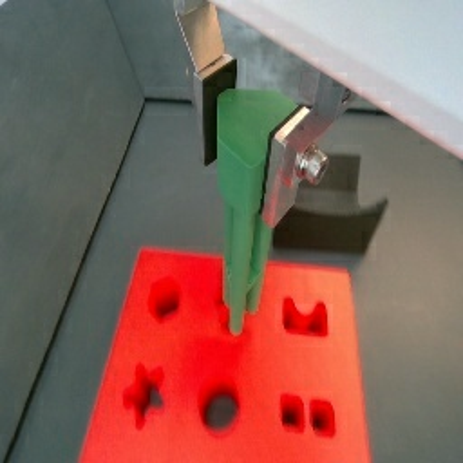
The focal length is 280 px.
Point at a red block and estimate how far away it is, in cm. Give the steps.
Pixel: (293, 382)
Edges: (111, 356), (357, 356)
Size in pixels = 357 − 111 = 246 px
Real size ≈ 22.5 cm
Distance from the camera = focal length × real size ÷ size in pixels = 280 × 22.5 ÷ 246 = 25.6 cm
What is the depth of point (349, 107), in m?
0.49
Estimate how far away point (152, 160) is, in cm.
45.9
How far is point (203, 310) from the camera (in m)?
0.28
